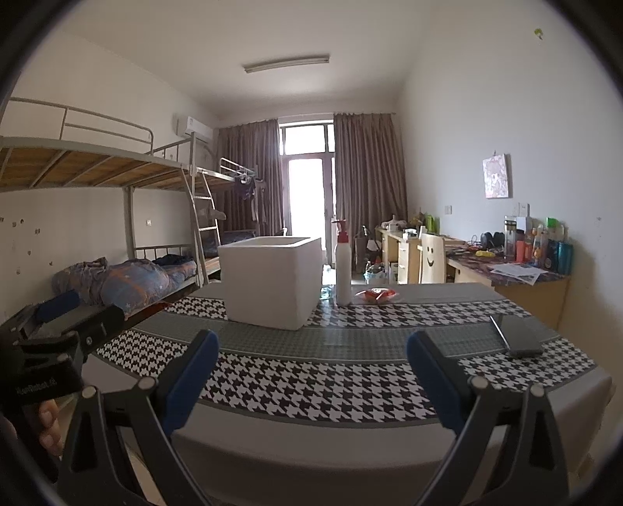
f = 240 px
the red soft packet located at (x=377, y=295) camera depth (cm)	55
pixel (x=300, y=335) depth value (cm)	42
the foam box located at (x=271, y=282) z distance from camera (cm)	42
